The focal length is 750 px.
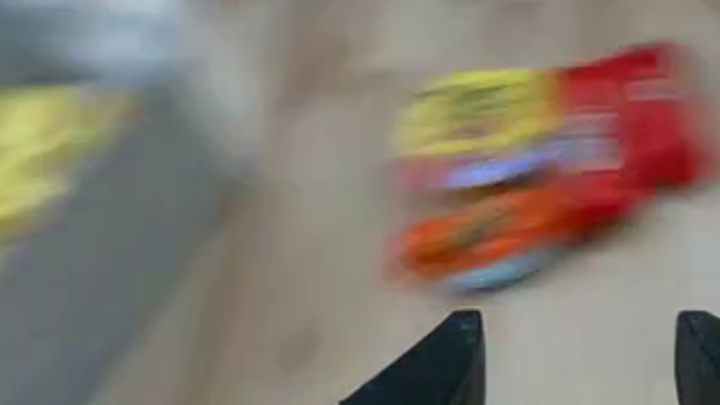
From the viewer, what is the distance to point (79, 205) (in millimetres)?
298

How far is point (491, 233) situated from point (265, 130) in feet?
0.487

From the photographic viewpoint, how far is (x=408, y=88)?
38.0 centimetres

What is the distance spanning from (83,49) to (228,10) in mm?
102

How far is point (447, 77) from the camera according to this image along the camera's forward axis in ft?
1.196

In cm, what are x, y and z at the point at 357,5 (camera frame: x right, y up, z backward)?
(0.0, 11.0, -42.9)

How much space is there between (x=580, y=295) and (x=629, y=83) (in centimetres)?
9.9

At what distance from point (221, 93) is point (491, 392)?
22.9cm

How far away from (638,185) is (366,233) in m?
0.120

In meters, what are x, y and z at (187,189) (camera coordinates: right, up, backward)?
(-0.072, 0.005, -0.345)

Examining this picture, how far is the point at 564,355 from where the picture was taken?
0.896 ft

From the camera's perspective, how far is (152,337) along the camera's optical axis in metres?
0.345

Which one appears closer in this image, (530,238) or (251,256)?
(530,238)

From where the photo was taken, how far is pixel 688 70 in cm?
32.8

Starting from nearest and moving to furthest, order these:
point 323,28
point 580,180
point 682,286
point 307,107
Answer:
point 682,286 < point 580,180 < point 307,107 < point 323,28

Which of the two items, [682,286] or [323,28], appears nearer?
[682,286]

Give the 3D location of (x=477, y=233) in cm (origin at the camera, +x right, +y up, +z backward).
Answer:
(4.8, -1.3, -29.7)

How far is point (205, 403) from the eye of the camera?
1.038 feet

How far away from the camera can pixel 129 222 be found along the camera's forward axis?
322 millimetres

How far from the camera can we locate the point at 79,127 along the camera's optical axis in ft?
1.233

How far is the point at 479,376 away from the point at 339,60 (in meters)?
0.332

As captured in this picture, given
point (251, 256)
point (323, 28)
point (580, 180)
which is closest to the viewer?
point (580, 180)

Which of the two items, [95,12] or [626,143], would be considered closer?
[626,143]
